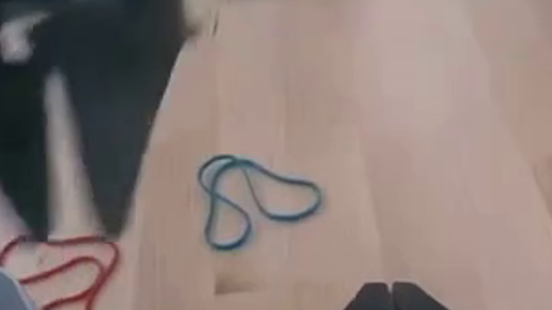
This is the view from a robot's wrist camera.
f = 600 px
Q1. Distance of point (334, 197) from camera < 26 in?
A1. Yes.

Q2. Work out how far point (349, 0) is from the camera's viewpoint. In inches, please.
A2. 19 in.

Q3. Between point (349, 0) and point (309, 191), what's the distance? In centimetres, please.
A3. 19 cm.

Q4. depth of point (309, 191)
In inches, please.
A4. 14 in.

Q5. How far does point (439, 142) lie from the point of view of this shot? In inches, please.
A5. 14 in.

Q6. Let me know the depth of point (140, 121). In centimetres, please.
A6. 21 cm.

